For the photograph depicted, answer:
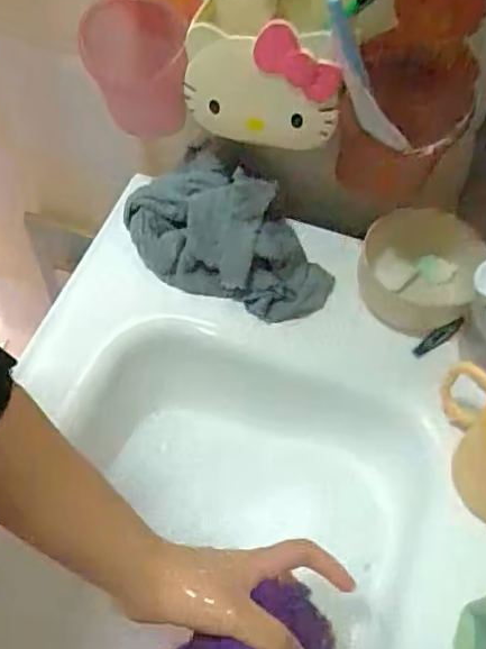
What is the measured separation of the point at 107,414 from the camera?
23.43 inches

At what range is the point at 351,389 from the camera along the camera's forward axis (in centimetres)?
55.4

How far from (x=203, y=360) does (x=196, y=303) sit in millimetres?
54

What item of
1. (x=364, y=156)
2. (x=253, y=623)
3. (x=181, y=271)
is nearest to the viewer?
(x=253, y=623)

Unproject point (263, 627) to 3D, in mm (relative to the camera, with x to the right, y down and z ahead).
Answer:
(12, 178, 368)

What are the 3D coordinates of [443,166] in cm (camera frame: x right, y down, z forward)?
(15.7, -12.4, 52.8)

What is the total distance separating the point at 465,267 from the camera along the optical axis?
612 mm

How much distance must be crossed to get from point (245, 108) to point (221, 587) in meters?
0.369

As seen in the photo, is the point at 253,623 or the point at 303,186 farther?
the point at 303,186

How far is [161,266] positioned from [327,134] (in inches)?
7.32

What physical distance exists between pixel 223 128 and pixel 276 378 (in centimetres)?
22.2

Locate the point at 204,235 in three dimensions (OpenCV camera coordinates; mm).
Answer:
(-35, -79, 574)

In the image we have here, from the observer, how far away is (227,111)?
1.770 ft

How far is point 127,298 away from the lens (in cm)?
59.4

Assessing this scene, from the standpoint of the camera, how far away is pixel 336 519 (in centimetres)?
55.7

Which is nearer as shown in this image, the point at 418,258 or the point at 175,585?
the point at 175,585

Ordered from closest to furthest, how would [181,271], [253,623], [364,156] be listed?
1. [253,623]
2. [364,156]
3. [181,271]

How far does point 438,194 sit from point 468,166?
0.038 meters

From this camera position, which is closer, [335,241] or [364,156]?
[364,156]

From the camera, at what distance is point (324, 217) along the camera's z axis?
627mm

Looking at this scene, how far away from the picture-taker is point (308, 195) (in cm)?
60.5

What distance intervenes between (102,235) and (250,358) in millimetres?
182

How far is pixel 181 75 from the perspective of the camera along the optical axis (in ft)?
1.711
